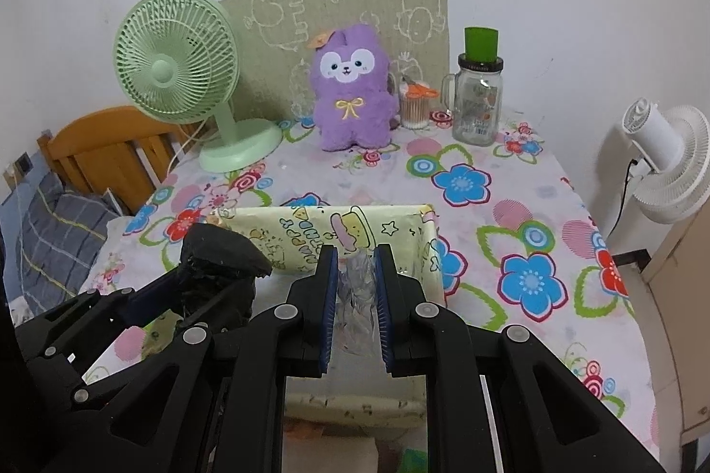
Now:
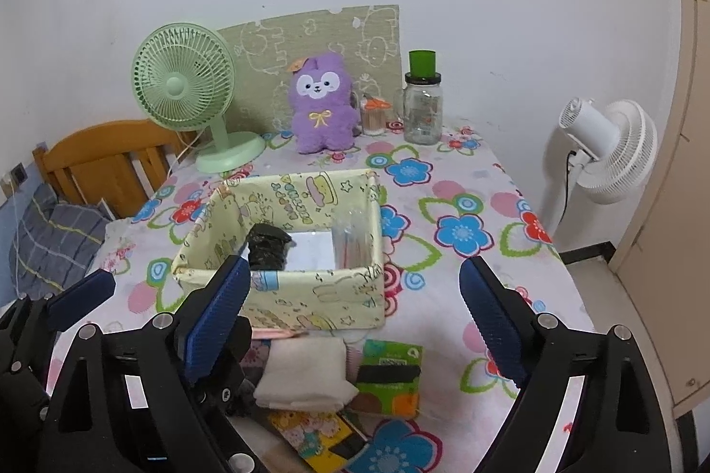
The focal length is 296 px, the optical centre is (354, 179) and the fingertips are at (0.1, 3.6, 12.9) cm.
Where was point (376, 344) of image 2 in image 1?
[418, 456]
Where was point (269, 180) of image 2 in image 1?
[278, 213]
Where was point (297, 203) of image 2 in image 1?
[318, 245]
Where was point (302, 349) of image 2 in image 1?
[325, 460]
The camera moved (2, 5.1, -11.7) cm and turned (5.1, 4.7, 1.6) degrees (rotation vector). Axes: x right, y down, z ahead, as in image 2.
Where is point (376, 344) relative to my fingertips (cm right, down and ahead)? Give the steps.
In image 1: (418, 456)
Lens distortion: too large to triangulate
Depth by eye ≈ 23.4 cm
Right of the camera ≈ 2.0 cm
Down from the camera ≈ 14.6 cm
From the fingertips = (right, down, depth) - fingertips = (2.0, 14.6, 23.4) - (0.1, 3.6, 12.9) = (1.9, 11.0, 10.5) cm
Would closing now pinch that exact spot? no
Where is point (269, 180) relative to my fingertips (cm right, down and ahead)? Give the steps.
In image 1: (278, 213)
Lens distortion: small
Corrected for the turn = (278, 213) rotated by (-5.1, -4.7, -1.6) degrees = (252, 244)
Shift in y = 244 - 180 = 64 px
Pixels from centre = 244 - 179 = 65 px
Depth = (focal length · move down - pixels from centre · move ahead) / shift = (296 · 5.1 - 65 · (-11.7)) / 64 = (1509.6 - (-760.5)) / 64 = 2270.1 / 64 = 35.5 cm
Right of the camera ≈ -10.4 cm
Down from the camera ≈ 0.0 cm
From the fingertips = (right, down, depth) - fingertips = (-10.4, 0.0, 35.5) - (0.1, 3.6, 12.9) = (-10.5, -3.6, 22.6) cm
Would closing now pinch that exact spot? no
